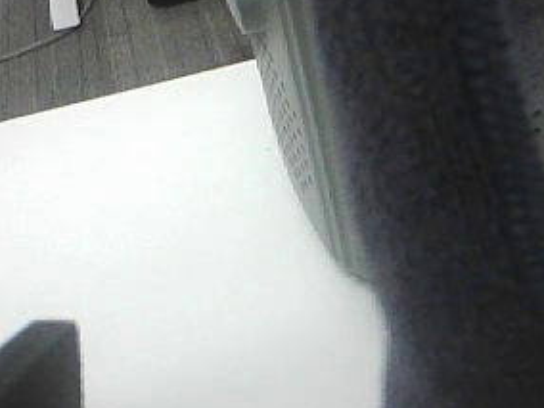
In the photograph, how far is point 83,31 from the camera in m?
2.00

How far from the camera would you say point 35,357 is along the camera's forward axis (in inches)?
4.17

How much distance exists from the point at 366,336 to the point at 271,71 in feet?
0.46

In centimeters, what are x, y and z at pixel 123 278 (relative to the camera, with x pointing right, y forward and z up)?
(-8.1, 53.7, -4.1)

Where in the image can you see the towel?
[491,96]

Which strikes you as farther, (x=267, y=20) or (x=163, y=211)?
(x=163, y=211)

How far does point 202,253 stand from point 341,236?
0.09 m

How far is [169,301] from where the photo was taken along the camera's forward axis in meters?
0.52

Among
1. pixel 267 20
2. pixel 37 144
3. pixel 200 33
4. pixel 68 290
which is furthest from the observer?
pixel 200 33

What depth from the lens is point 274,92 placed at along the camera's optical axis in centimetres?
49.8

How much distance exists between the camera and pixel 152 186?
23.35 inches

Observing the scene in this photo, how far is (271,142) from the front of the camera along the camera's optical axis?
604 millimetres

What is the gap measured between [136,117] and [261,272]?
0.18 meters

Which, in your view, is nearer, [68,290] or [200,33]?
[68,290]

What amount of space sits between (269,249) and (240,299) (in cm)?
3.7

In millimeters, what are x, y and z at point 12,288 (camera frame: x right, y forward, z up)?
(-143, 548, -46)

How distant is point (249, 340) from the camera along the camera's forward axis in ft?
1.60

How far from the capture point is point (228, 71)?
675 mm
